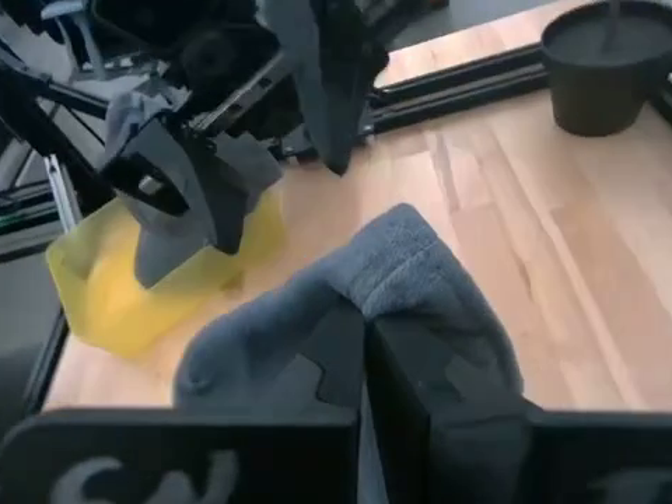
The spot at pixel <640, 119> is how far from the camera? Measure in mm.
About 508 mm.
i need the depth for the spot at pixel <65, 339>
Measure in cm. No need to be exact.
About 55 cm.
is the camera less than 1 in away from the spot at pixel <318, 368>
No.
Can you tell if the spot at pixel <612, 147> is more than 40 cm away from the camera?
Yes.
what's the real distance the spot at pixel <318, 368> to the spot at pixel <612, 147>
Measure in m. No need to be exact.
About 0.54 m.
